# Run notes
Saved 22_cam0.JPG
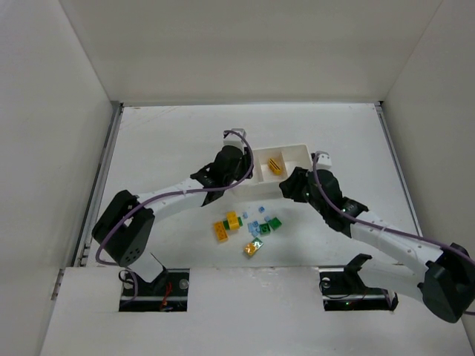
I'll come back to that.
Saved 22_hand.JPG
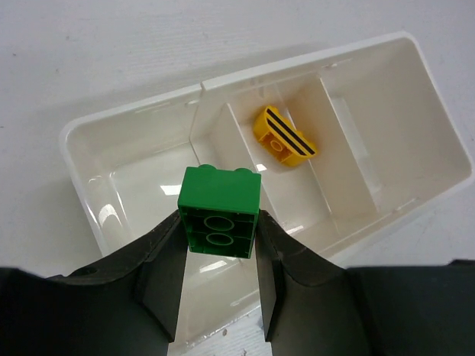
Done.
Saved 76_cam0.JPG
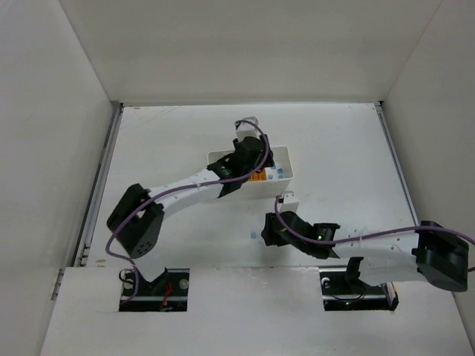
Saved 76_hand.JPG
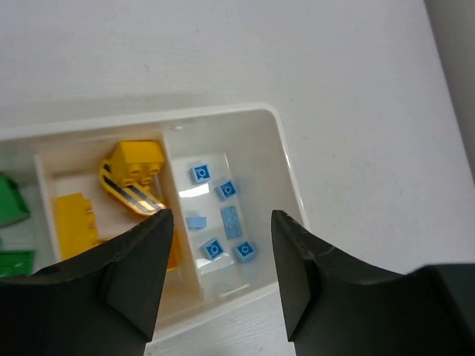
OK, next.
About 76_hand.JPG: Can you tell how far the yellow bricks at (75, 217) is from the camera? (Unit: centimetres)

21.6 cm

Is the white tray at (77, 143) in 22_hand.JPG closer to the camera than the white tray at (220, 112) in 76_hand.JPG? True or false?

true

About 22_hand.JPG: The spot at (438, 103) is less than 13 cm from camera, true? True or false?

false

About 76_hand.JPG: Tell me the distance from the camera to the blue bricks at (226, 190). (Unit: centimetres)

30.7 cm

